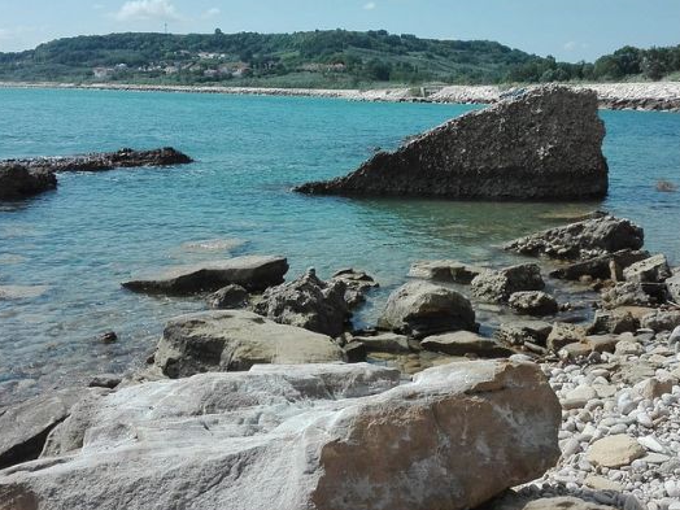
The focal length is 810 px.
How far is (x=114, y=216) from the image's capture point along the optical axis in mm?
20420

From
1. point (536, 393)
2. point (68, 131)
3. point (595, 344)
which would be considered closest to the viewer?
point (536, 393)

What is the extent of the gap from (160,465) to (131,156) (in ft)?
97.7

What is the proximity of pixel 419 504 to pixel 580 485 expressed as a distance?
4.81 ft

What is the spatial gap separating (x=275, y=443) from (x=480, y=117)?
790 inches

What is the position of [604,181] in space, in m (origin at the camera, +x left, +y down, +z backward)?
(-8.02, -2.24, -24.19)

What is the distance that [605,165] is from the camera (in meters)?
24.1

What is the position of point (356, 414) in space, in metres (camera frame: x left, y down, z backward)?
(-0.10, 0.93, -4.81)

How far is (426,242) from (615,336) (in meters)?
7.39

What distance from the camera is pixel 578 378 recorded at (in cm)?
854

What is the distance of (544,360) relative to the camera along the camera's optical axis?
969cm

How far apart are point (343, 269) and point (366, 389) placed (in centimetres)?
832

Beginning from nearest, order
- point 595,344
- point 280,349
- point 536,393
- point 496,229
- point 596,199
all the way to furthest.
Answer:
point 536,393
point 280,349
point 595,344
point 496,229
point 596,199

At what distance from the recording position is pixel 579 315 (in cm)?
1179

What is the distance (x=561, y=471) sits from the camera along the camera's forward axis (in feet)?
19.7

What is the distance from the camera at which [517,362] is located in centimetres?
542

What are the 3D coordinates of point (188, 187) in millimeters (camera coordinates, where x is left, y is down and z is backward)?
(4774, -2152, -25987)

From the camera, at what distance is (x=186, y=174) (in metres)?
29.6

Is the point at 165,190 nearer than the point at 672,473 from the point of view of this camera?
No

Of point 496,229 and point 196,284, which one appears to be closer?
point 196,284

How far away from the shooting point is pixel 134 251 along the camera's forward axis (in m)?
16.3

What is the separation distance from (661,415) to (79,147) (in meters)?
39.1

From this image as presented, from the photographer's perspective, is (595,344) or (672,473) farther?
(595,344)
